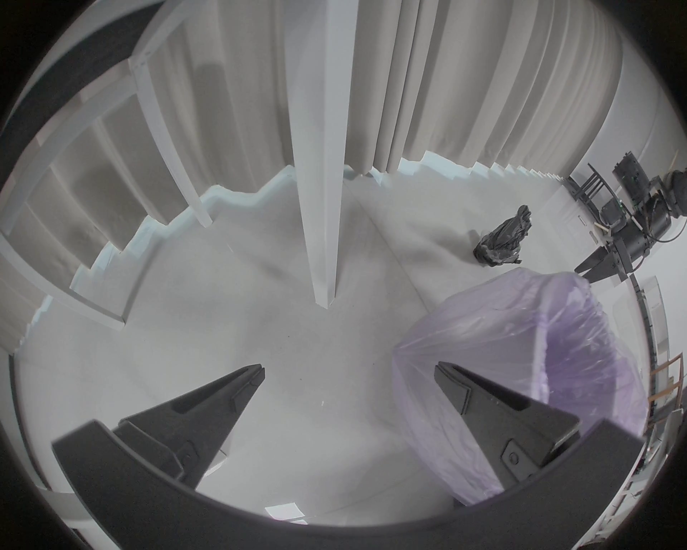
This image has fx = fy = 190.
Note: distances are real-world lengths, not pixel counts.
Query: The spot at 189,156 to the spot at 313,423, how far?
Result: The distance is about 63.3 cm.
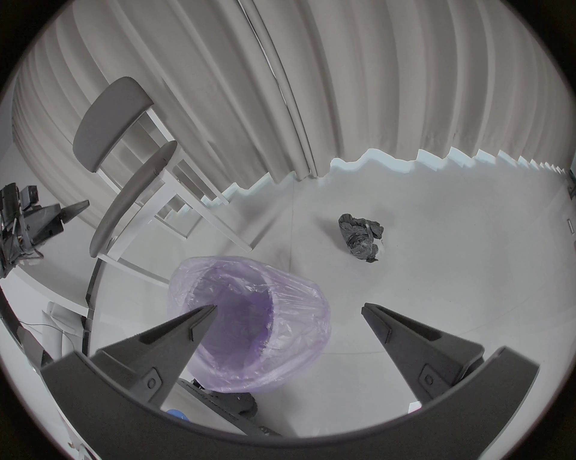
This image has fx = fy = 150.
Query: The spot at 385,100 to the spot at 339,117, how far?
Result: The distance is about 19.5 cm.
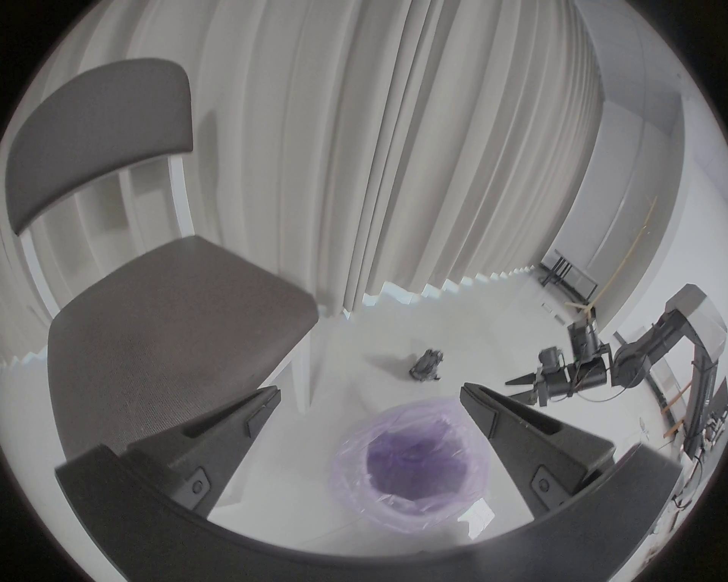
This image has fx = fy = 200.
Query: The spot at 276,149 to the spot at 325,146, how far?
Result: The distance is about 13.2 cm.
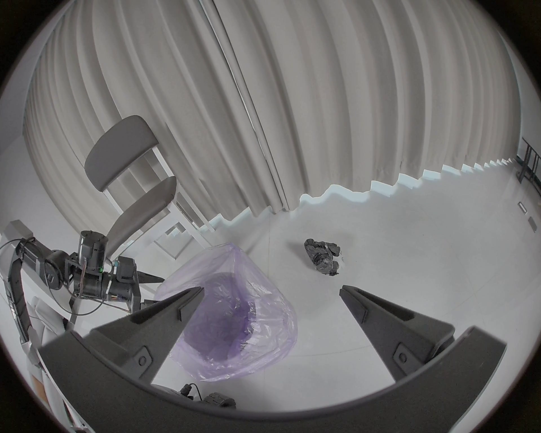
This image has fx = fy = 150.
Query: The spot at 179,221 to the spot at 385,292, how far?
Result: The distance is about 71.9 cm.
